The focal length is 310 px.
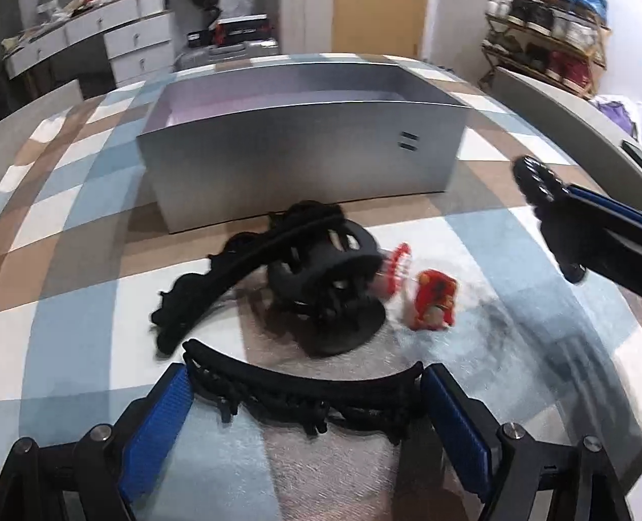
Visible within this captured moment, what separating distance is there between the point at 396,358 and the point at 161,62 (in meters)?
1.743

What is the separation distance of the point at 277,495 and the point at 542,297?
166 millimetres

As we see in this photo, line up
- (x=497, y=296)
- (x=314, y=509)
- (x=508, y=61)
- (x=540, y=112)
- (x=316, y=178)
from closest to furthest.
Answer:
(x=314, y=509)
(x=497, y=296)
(x=316, y=178)
(x=540, y=112)
(x=508, y=61)

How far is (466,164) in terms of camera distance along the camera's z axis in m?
0.233

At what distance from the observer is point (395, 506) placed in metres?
0.082

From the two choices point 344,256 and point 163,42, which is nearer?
point 344,256

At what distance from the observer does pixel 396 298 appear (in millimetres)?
142

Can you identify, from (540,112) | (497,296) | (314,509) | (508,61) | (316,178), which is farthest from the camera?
(508,61)

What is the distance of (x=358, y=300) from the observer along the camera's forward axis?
111mm

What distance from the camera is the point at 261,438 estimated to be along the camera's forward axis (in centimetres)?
9.8

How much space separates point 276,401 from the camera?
9.7cm

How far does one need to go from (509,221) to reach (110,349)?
0.813 ft

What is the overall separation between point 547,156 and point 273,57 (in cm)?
45.6

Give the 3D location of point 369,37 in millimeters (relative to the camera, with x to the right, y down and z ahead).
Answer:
(371, -1644, 1844)

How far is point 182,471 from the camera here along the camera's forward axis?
0.282 ft

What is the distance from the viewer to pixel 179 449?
0.092 m

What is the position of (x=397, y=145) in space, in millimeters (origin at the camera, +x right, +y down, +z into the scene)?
(43, -65, 164)

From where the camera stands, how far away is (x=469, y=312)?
13.8cm

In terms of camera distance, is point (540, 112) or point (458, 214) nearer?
point (458, 214)

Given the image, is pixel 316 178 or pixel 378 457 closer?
pixel 378 457

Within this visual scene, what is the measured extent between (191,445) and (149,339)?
0.172 ft

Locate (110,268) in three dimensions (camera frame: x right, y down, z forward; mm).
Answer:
(-118, 2, 147)

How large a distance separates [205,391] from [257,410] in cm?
2.2
